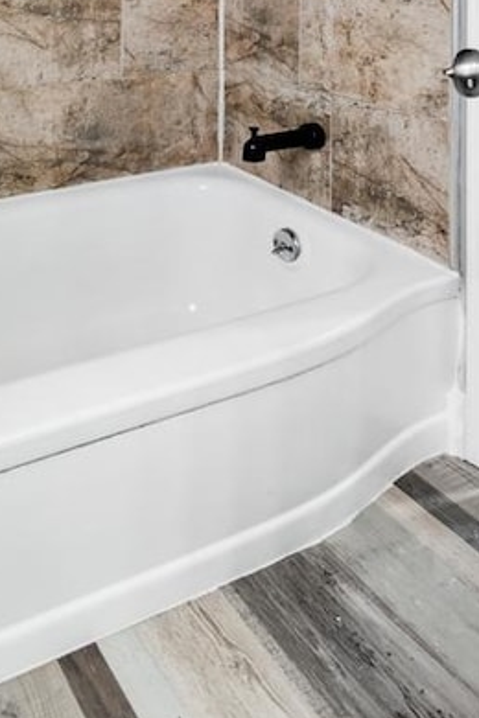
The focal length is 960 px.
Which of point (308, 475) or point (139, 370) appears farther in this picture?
point (308, 475)

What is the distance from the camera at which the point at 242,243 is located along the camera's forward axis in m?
2.61

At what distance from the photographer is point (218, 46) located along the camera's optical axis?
2745mm

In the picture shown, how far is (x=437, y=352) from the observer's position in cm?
221

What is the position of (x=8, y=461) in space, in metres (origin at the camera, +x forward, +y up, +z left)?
(1.47, -0.15, 0.35)

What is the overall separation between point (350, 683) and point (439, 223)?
3.24ft

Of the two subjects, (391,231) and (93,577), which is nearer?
(93,577)

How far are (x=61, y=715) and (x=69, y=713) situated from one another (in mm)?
11

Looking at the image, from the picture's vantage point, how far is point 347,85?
91.7 inches

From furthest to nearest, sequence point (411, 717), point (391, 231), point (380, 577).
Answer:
1. point (391, 231)
2. point (380, 577)
3. point (411, 717)

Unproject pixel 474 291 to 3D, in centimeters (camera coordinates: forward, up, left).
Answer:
(216, 16, -51)

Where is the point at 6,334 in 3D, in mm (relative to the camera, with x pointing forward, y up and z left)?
(2402, 62, 583)

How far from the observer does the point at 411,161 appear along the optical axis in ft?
7.25

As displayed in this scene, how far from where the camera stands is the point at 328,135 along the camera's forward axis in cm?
241

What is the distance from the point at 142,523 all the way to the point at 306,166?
3.86 feet

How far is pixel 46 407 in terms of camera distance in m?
1.53

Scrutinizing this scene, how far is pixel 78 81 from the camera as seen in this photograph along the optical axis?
251 cm

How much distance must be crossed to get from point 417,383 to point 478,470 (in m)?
0.23

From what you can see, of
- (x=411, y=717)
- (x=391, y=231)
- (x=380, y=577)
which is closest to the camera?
(x=411, y=717)

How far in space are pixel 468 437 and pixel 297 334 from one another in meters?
0.64

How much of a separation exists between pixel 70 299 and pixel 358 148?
2.73 ft

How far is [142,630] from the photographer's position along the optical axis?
174cm
